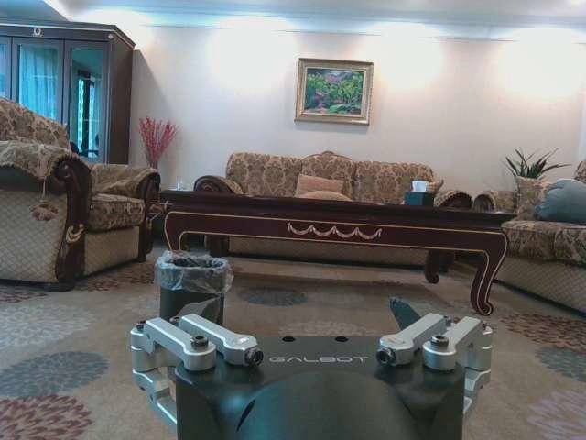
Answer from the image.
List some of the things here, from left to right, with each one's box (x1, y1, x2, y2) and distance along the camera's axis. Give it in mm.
1. patterned sofa: [0, 99, 160, 290]; 1675 mm
2. dark wooden cabinet: [0, 18, 135, 163]; 3593 mm
3. beige cushion: [88, 194, 145, 231]; 1927 mm
4. red decorative branch: [139, 117, 178, 169]; 3827 mm
5. black trash can: [155, 251, 233, 324]; 1136 mm
6. patterned sofa: [194, 151, 472, 265]; 3598 mm
7. beige cushion: [226, 153, 301, 197]; 3596 mm
8. framed painting: [295, 59, 374, 125]; 3833 mm
9. beige cushion: [295, 174, 343, 197]; 3510 mm
10. beige cushion: [298, 191, 352, 201]; 3000 mm
11. beige cushion: [300, 151, 356, 197]; 3607 mm
12. beige cushion: [353, 161, 433, 204]; 3524 mm
13. blue tissue box: [405, 192, 435, 206]; 2036 mm
14. patterned sofa: [474, 161, 586, 312]; 1999 mm
15. beige cushion: [502, 219, 564, 261]; 2084 mm
16. green potted plant: [505, 148, 570, 179]; 3584 mm
17. beige cushion: [515, 176, 552, 220]; 2469 mm
18. blue pillow: [536, 179, 586, 225]; 2137 mm
19. beige cushion: [574, 160, 586, 183]; 2557 mm

